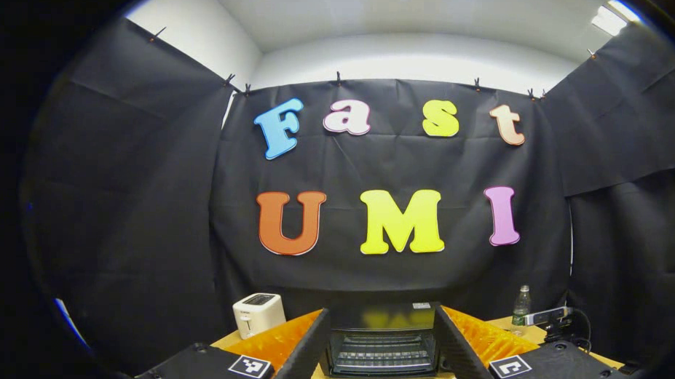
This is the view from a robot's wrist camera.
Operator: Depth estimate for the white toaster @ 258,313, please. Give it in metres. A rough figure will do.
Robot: 0.57 metres
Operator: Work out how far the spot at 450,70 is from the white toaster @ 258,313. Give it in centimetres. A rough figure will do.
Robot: 172 centimetres
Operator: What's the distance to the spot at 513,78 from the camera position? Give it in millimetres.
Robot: 1148 millimetres
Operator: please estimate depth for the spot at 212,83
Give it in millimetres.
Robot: 979 millimetres
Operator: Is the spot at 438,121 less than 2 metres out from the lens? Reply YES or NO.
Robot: YES
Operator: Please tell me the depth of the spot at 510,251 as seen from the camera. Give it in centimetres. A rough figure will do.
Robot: 74 centimetres
